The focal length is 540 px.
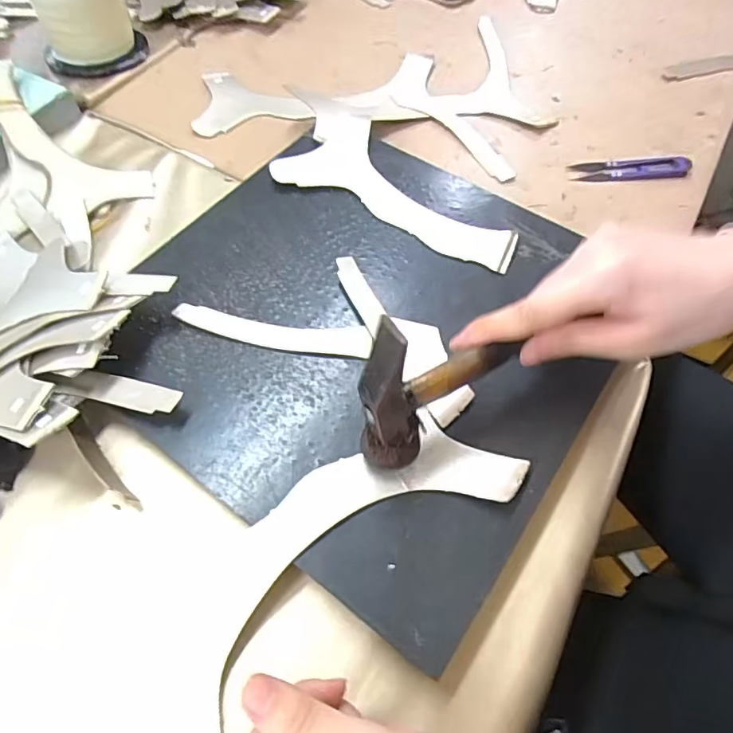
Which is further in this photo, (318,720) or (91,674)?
(91,674)

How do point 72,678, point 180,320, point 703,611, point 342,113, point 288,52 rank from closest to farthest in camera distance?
1. point 72,678
2. point 180,320
3. point 703,611
4. point 342,113
5. point 288,52

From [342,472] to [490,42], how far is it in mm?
497

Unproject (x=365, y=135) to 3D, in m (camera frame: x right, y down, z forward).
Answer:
(-0.001, -0.187, 0.440)

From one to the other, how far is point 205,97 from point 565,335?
1.385ft

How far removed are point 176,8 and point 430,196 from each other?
38.5cm

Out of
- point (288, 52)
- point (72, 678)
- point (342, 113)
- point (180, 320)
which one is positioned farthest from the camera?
point (288, 52)

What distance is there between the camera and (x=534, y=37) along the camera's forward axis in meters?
0.58

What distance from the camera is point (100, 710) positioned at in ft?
0.86

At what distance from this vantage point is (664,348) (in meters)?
0.28

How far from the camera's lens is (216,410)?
0.32 m

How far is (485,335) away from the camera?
282 millimetres

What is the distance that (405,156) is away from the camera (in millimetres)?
440

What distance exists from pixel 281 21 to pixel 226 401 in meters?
0.47

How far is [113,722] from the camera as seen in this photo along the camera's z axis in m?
0.26

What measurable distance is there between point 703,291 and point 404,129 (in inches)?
12.34

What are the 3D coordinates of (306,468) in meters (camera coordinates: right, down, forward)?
(-0.033, 0.056, 0.301)

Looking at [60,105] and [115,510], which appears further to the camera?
[60,105]

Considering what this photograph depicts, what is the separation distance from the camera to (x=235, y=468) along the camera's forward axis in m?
0.30

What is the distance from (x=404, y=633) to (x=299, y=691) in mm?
66

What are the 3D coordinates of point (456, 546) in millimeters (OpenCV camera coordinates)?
(47, 94, 283)

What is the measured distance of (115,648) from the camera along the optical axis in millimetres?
278
